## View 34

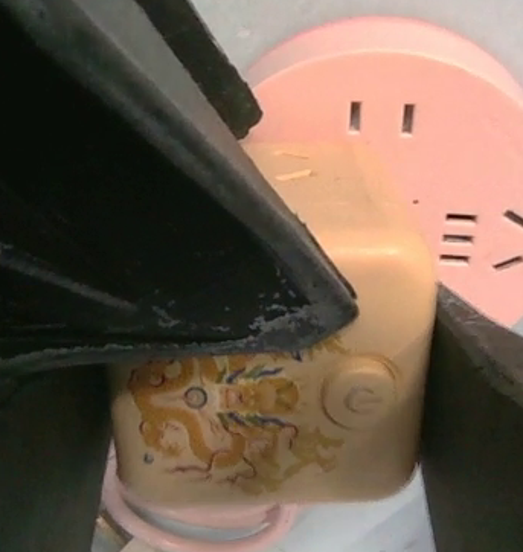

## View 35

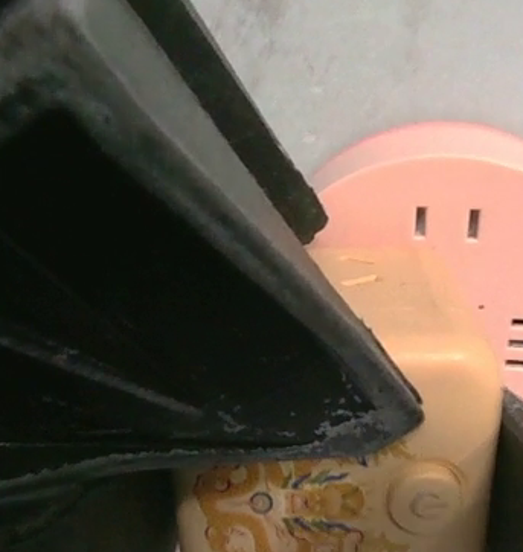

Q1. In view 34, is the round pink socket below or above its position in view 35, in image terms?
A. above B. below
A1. A

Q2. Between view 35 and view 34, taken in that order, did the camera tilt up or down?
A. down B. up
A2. A

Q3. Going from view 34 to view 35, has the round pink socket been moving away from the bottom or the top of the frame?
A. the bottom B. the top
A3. B

